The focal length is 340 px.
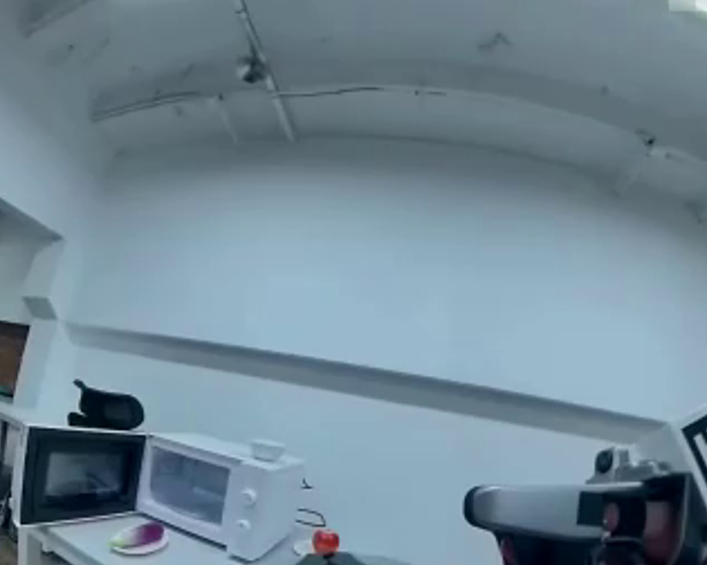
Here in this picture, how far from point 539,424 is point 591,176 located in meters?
1.745

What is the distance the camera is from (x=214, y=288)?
215.5 centimetres

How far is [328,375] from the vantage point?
1913mm

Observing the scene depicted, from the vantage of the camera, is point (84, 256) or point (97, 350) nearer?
point (97, 350)

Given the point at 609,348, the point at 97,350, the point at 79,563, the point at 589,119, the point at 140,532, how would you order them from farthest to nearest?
the point at 97,350 > the point at 589,119 > the point at 609,348 > the point at 140,532 > the point at 79,563

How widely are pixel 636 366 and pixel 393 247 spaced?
62.04 inches

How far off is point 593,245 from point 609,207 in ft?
1.216

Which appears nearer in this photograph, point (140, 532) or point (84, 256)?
point (140, 532)

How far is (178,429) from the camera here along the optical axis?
1.917 m

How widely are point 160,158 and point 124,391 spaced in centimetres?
204.0

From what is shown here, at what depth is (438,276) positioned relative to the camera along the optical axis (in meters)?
1.969

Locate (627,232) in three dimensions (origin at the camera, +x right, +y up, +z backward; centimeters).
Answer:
(176.4, 43.4, -198.2)

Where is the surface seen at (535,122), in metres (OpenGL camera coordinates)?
(1.129, 1.067, -2.075)

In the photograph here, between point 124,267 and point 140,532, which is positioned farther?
point 124,267

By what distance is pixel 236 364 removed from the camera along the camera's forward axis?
2.034 meters

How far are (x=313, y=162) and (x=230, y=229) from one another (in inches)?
29.39

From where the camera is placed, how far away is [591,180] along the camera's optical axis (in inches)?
85.73

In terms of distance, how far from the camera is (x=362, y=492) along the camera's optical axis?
63.20 inches

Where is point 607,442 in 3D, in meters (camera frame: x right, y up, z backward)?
(1.464, -0.800, -1.529)

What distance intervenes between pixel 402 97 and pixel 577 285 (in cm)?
155.4

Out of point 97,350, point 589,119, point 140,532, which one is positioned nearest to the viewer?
point 140,532

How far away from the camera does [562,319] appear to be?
1.778 meters

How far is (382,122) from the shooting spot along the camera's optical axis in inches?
93.91
